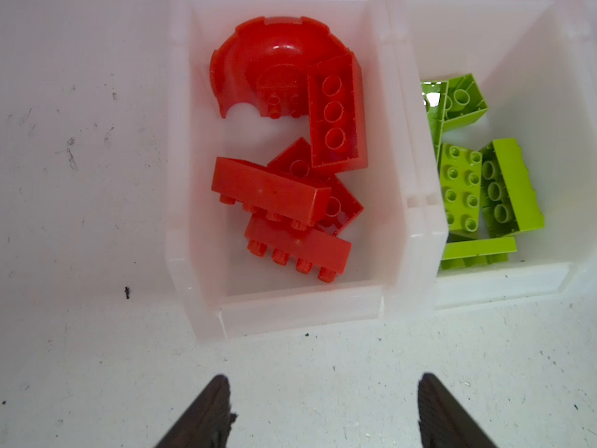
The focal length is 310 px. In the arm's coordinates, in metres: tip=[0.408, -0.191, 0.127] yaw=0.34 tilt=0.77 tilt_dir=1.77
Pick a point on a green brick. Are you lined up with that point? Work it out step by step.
Green brick: pixel (508, 199)
Where the gripper would land, going straight down: (298, 356)
Offset right in the image: about 0.143 m
Offset up in the image: about 0.096 m
Image right, in the arm's axes = (cos(yaw), sin(yaw)) = (cos(0.34), sin(0.34)) = (0.943, 0.333)
Image up, in the arm's axes = (-sin(yaw), cos(yaw)) = (-0.333, 0.943)
Move = offset right * image right + offset up * image up = 0.143 * (0.943, 0.333) + 0.096 * (-0.333, 0.943) = (0.103, 0.138) m
Goal = tip + move = (0.408, -0.191) + (0.103, 0.138) = (0.511, -0.053) m
Length of the move = sqrt(0.103^2 + 0.138^2) = 0.172 m
Lined up (within 0.02 m)? 0.172 >= 0.02, so no
